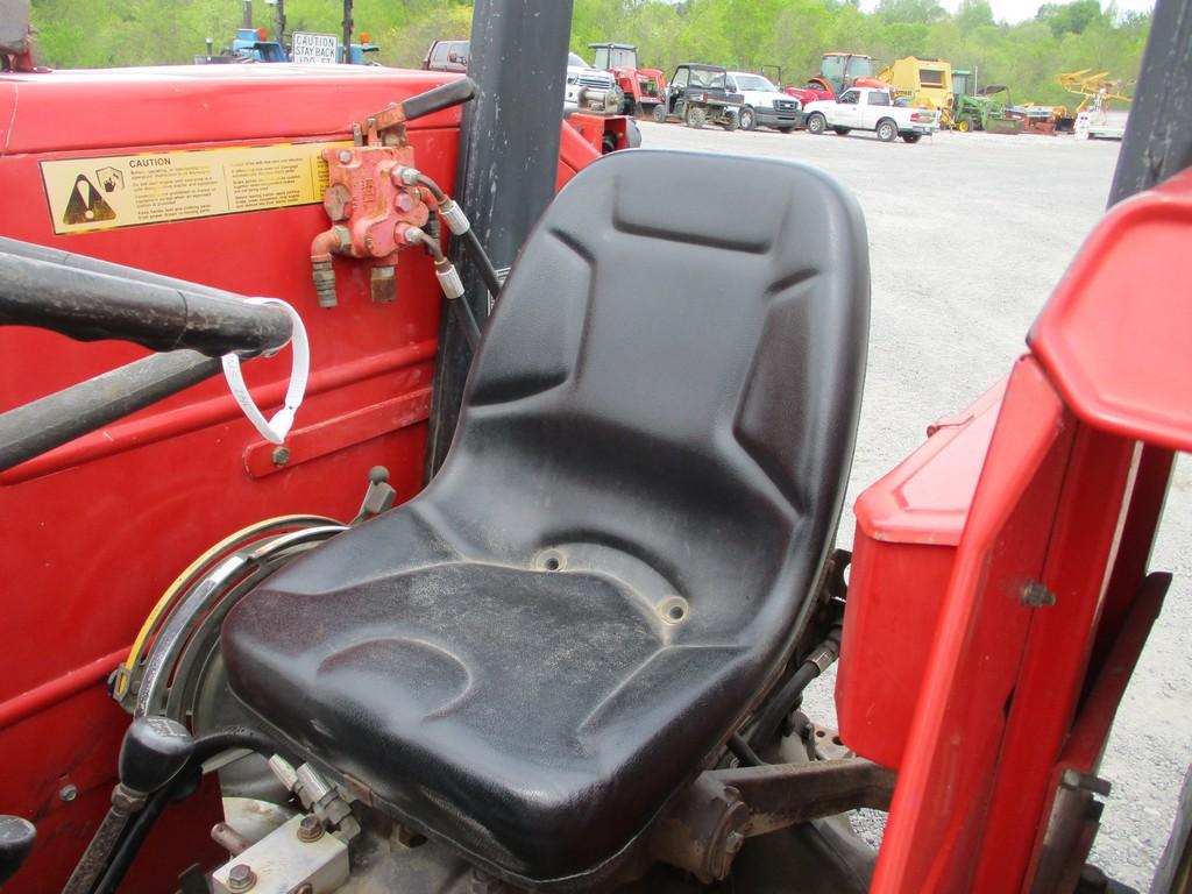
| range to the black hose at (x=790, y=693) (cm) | 188 |
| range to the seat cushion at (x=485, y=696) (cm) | 160 |
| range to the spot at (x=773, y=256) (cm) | 179 |
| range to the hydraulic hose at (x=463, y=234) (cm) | 206 |
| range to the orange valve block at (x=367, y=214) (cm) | 194 |
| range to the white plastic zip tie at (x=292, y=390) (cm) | 130 |
